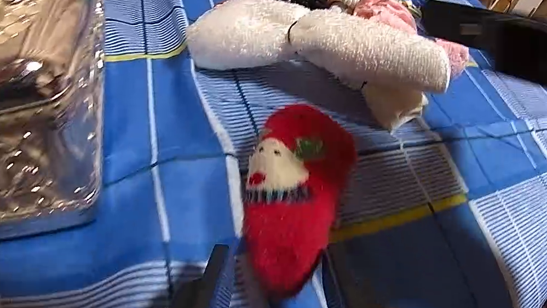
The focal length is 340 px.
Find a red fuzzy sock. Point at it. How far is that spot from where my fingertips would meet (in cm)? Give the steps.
Where the fingertips would meet: at (276, 251), depth ≈ 13.1 cm
Red fuzzy sock: at (301, 160), depth ≈ 15.2 cm
Forward = object depth - fingertip depth = 15.2 - 13.1 = 2.1 cm
Right of the fingertips ≈ 1.1 cm
Down from the fingertips ≈ -3.6 cm
Distance = sqrt(forward^2 + right^2 + down^2) = sqrt(2.1^2 + 1.1^2 + (-3.6)^2) = 4.3 cm
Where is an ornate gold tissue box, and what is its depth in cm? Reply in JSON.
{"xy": [21, 0], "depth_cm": 8.0}
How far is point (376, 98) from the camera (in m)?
0.230
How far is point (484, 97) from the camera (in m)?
0.315
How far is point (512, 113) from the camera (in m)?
0.318
